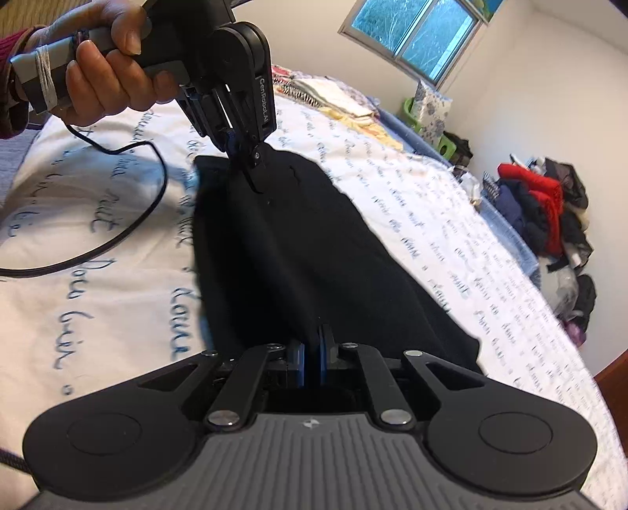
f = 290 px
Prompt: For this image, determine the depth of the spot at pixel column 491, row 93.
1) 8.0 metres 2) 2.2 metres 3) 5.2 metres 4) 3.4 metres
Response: 2

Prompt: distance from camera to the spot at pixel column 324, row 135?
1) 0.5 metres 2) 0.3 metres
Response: 1

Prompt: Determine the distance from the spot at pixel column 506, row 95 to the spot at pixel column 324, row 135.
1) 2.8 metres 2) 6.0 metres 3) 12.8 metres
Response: 1

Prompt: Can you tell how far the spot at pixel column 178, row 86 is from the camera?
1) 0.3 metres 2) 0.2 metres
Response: 2

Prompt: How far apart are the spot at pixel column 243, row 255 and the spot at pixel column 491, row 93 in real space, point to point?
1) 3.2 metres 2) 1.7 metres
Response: 1

